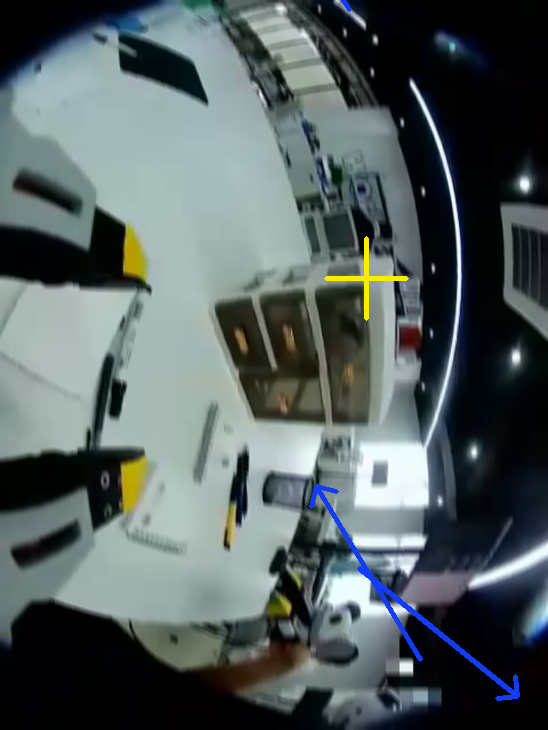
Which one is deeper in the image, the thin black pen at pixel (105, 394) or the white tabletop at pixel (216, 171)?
The white tabletop

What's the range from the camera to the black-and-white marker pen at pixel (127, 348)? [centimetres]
19.6 cm

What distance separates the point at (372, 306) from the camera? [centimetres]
24.4 cm

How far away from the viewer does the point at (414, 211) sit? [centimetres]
337.8 cm

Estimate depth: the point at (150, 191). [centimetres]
20.5 cm

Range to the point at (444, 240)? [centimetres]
291.0 cm

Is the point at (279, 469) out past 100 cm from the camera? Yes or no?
No

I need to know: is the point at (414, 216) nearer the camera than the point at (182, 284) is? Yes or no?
No

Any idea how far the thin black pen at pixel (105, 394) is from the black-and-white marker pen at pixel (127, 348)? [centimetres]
4.7 cm

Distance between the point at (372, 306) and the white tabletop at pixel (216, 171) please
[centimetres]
36.1 cm

